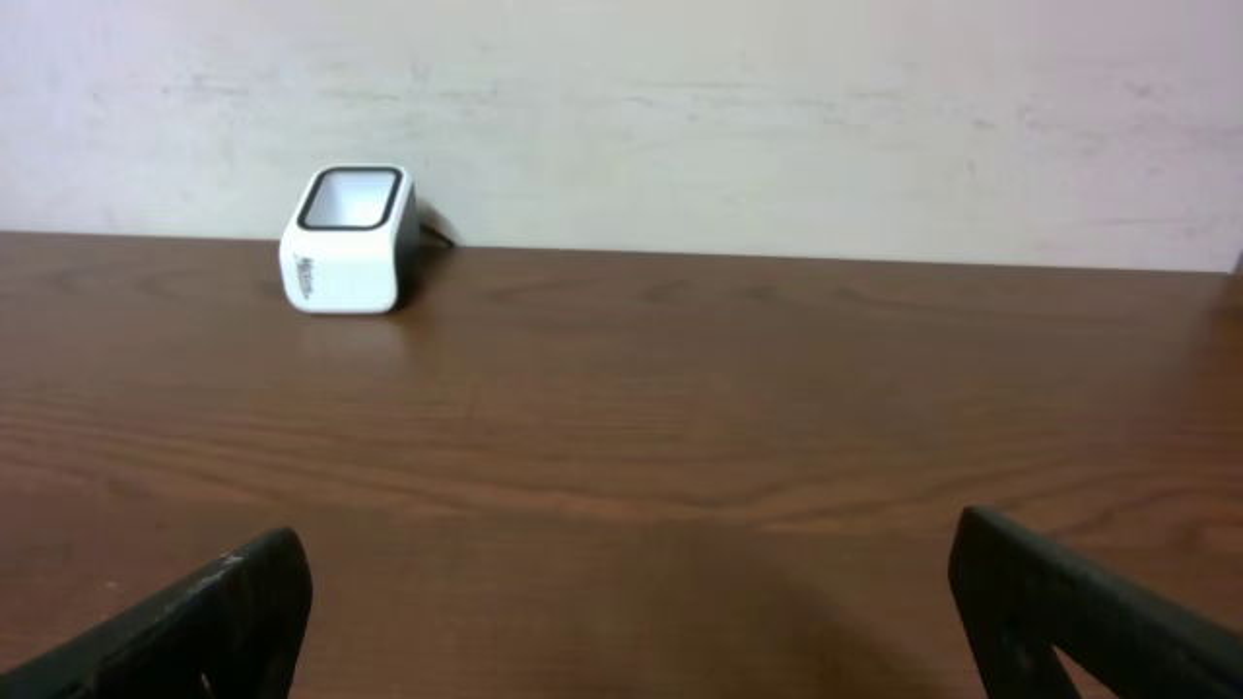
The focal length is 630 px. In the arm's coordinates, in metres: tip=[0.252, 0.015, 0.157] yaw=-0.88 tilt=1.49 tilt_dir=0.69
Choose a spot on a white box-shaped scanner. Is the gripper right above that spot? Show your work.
White box-shaped scanner: at (338, 241)
Spot straight below the gripper: below the picture
Gap right in the picture ≈ -0.209 m
Gap up in the picture ≈ 0.386 m
Picture right, in the arm's axes = (cos(yaw), sin(yaw)) = (cos(-0.88), sin(-0.88)) = (0.637, -0.771)
Picture up, in the arm's axes = (-sin(yaw), cos(yaw)) = (0.771, 0.637)
Move = gap right · picture right + gap up · picture up = -0.209 · (0.637, -0.771) + 0.386 · (0.771, 0.637) = (0.164, 0.407) m
Target = tip + move = (0.252, 0.015) + (0.164, 0.407) = (0.416, 0.422) m
Length of the move = √(0.164² + 0.407²) = 0.439 m
Lined up (within 0.02 m)? 0.439 ≥ 0.02, so no
